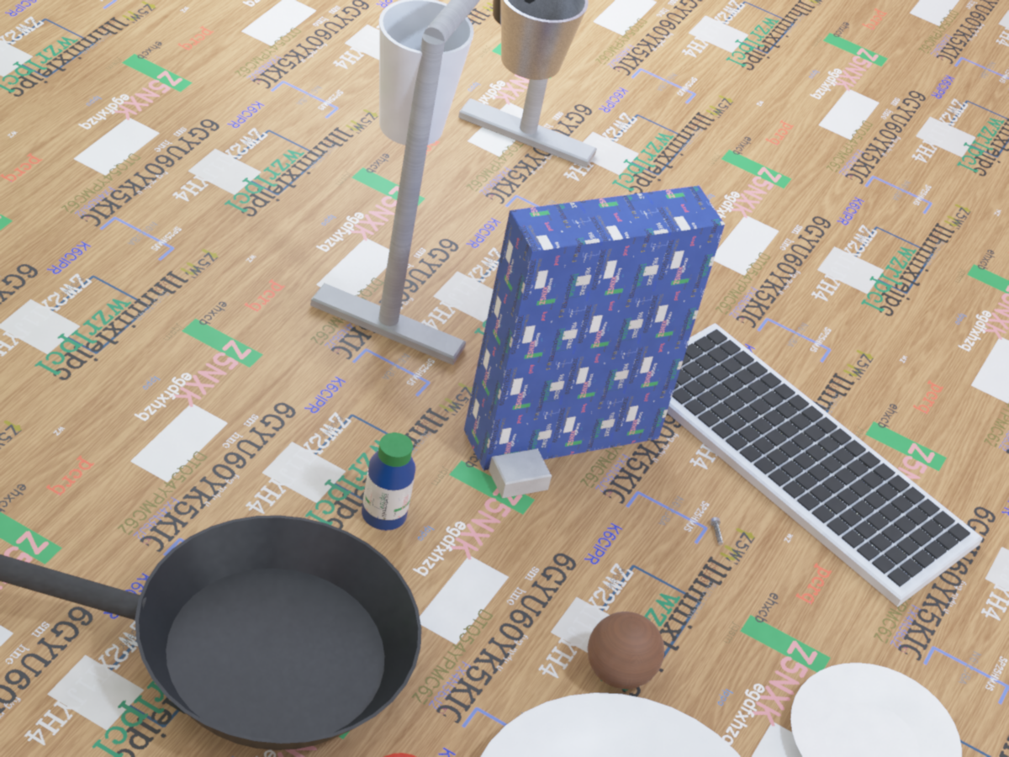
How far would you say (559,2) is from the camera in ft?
6.493

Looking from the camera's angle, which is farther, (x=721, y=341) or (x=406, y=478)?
(x=721, y=341)

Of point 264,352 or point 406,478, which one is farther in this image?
point 264,352

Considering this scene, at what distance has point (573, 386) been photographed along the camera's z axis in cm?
184.6

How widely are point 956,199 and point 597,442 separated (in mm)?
644

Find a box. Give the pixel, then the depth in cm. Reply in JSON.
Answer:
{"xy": [590, 322], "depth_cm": 178.9}

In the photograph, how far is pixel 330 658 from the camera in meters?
1.700

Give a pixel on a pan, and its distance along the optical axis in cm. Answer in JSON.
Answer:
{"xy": [264, 627], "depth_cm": 171.2}

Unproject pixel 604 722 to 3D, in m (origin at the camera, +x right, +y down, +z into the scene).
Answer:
(0.085, 0.292, 1.684)

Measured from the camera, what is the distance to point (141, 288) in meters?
1.991

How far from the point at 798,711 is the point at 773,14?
1.104 metres

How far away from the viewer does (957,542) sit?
1.896m

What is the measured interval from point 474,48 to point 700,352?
55.6cm

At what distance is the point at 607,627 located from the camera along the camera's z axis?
170.1cm

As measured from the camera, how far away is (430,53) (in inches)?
69.23

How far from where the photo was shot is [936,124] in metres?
2.413

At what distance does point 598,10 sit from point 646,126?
0.758ft

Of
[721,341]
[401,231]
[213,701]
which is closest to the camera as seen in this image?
[213,701]

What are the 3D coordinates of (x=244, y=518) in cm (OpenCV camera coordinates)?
(-22.8, 12.3, 174.1)
